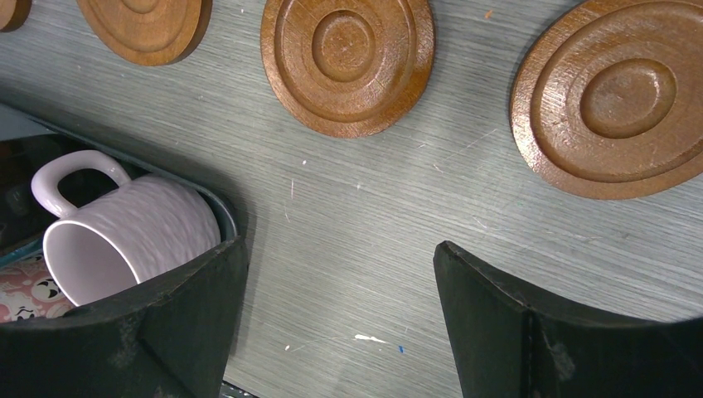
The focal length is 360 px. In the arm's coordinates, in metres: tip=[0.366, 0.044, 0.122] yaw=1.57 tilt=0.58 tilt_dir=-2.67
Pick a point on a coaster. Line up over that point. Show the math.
Coaster: at (347, 49)
Going straight down, the gripper lands at: (387, 174)
Offset right in the image ≈ -0.026 m
Offset up in the image ≈ 0.080 m
Image right, in the arm's axes = (cos(yaw), sin(yaw)) = (cos(1.57), sin(1.57)) = (0.001, 1.000)
Image up, in the arm's axes = (-sin(yaw), cos(yaw)) = (-1.000, 0.001)
Move = offset right × image right + offset up × image up = -0.026 × (0.001, 1.000) + 0.080 × (-1.000, 0.001) = (-0.080, -0.026) m
New position = tip + move = (0.366, 0.044) + (-0.080, -0.026) = (0.286, 0.018) m
Length of the move = √((-0.080)² + (-0.026)²) = 0.084 m
Lined up before moving (within 0.02 m)? 0.084 ≥ 0.02, so no
